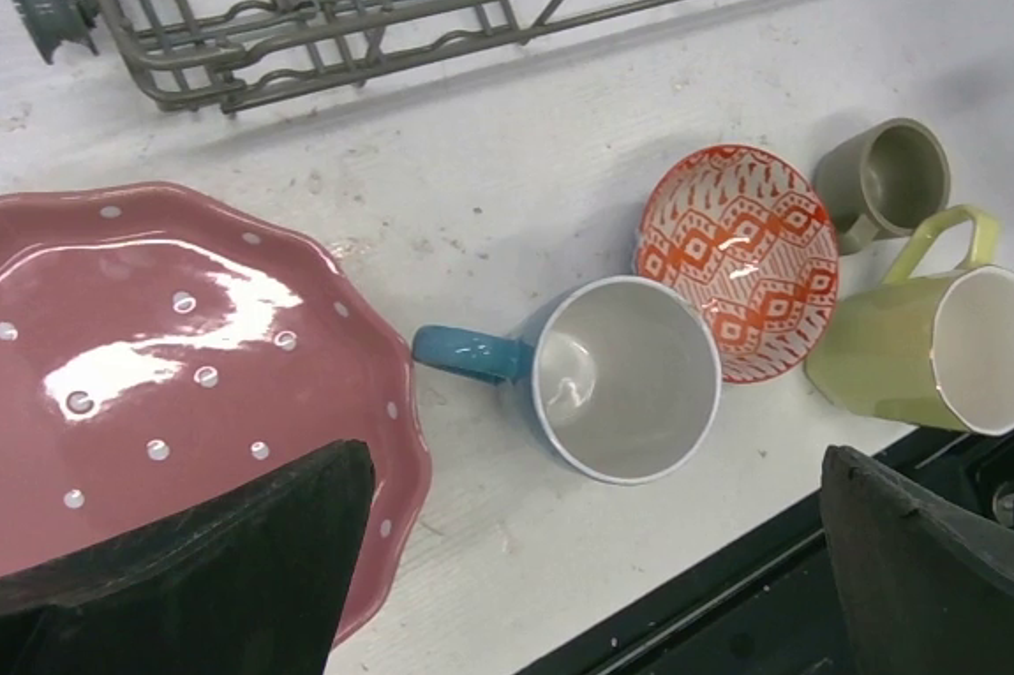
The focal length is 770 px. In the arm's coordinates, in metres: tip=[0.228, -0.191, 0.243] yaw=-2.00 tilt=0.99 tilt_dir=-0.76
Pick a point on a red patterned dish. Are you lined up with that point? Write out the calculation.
Red patterned dish: at (133, 344)
Going straight down, the gripper lands at: (426, 423)
Offset right in the image: about -0.102 m
Offset up in the image: about 0.029 m
Image right, in the arm's axes = (cos(yaw), sin(yaw)) = (cos(-2.00), sin(-2.00)) = (-0.416, -0.909)
Image up, in the arm's axes = (-sin(yaw), cos(yaw)) = (0.909, -0.416)
Move = offset right * image right + offset up * image up = -0.102 * (-0.416, -0.909) + 0.029 * (0.909, -0.416) = (0.069, 0.081) m
Goal = tip + move = (0.228, -0.191) + (0.069, 0.081) = (0.297, -0.110) m
Length of the move = sqrt(0.069^2 + 0.081^2) = 0.106 m
Lined up (within 0.02 m)? 0.106 >= 0.02, so no
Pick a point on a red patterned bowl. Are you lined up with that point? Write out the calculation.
Red patterned bowl: at (736, 245)
Going straight down, the gripper lands at: (426, 423)
Offset right in the image: about 0.181 m
Offset up in the image: about 0.095 m
Image right, in the arm's axes = (cos(yaw), sin(yaw)) = (cos(-2.00), sin(-2.00)) = (-0.416, -0.909)
Image up, in the arm's axes = (-sin(yaw), cos(yaw)) = (0.909, -0.416)
Move = offset right * image right + offset up * image up = 0.181 * (-0.416, -0.909) + 0.095 * (0.909, -0.416) = (0.011, -0.204) m
Goal = tip + move = (0.228, -0.191) + (0.011, -0.204) = (0.239, -0.395) m
Length of the move = sqrt(0.011^2 + (-0.204)^2) = 0.204 m
Lined up (within 0.02 m)? 0.204 >= 0.02, so no
